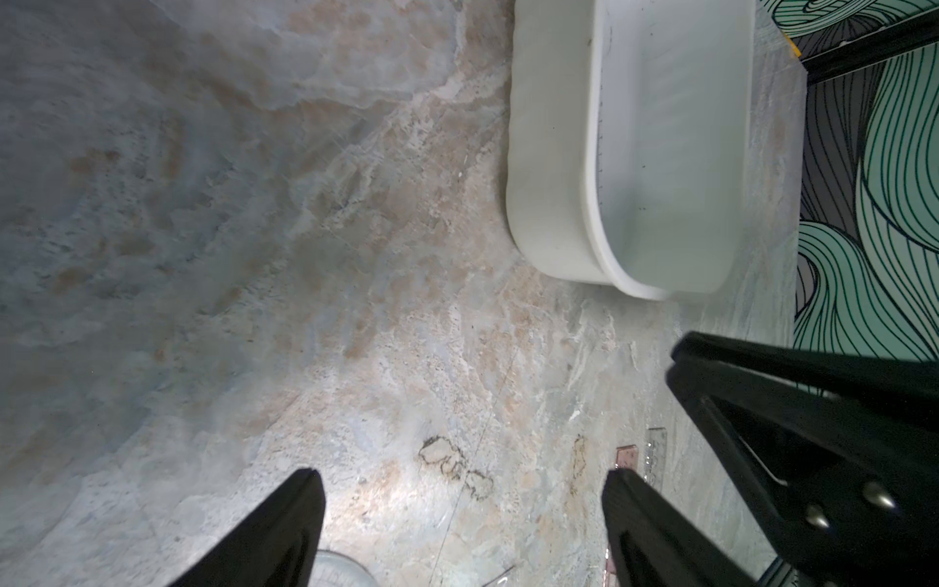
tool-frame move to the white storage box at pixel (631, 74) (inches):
right 5, then up 5, then forward 9
